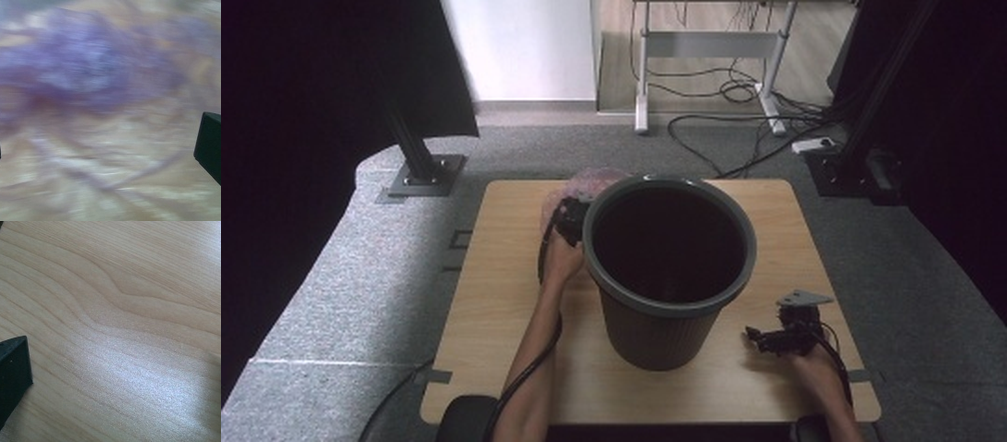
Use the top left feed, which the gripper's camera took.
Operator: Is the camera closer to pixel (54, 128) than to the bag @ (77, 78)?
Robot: yes
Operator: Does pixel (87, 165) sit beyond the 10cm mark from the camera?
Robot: yes
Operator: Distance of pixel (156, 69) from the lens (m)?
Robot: 0.230
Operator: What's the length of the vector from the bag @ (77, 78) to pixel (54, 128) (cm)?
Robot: 6.2
